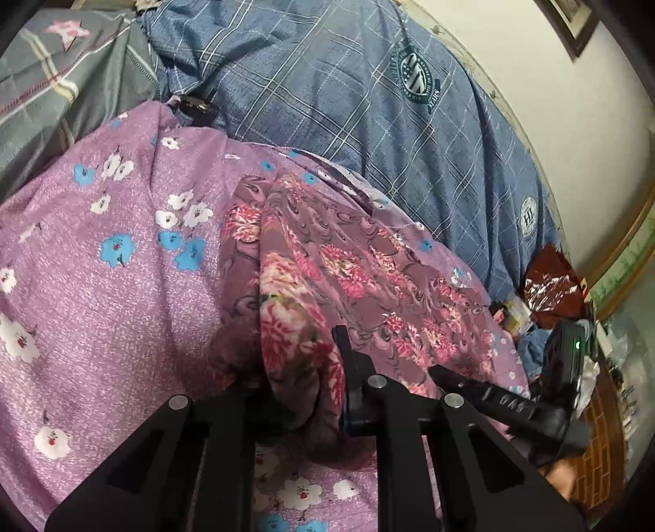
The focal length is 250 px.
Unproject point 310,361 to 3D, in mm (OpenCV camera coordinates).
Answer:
(-1, 32, 81)

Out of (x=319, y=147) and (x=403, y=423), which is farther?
(x=319, y=147)

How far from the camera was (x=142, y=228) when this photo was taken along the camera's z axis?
0.122m

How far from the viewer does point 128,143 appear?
0.495 feet

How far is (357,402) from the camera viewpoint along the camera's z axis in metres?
0.072

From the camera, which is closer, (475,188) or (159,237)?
(159,237)

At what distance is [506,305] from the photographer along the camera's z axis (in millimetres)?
623

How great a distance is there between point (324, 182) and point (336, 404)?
35.2cm

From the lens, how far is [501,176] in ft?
1.430

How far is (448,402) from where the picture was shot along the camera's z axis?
0.064 metres

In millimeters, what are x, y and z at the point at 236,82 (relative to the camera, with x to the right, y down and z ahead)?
(-123, -291, 304)

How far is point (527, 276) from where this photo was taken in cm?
61.6

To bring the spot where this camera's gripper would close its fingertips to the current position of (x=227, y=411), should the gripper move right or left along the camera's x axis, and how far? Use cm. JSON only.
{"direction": "left", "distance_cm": 2.6}

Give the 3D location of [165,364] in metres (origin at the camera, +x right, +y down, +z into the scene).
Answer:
(-0.072, 0.047, 0.100)

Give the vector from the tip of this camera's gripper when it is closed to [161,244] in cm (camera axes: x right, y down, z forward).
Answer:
(-10.5, -5.1, 2.0)

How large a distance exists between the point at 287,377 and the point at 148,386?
7.2 centimetres

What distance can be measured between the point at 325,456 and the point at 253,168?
298 mm

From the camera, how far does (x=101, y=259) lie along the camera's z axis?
0.336ft

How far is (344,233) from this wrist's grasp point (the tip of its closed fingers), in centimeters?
15.6

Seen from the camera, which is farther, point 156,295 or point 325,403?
point 156,295

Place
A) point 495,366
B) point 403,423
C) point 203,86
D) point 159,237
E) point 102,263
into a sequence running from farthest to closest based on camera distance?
point 495,366 > point 203,86 > point 159,237 > point 102,263 > point 403,423

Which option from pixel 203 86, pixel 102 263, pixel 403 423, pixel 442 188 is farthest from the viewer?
pixel 442 188

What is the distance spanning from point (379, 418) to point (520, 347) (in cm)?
79.3

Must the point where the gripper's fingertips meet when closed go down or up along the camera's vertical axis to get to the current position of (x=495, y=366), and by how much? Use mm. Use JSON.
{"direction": "down", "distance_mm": 151}

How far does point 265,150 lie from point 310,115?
9.3cm

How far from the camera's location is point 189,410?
62 millimetres

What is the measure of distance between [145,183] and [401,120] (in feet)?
1.376
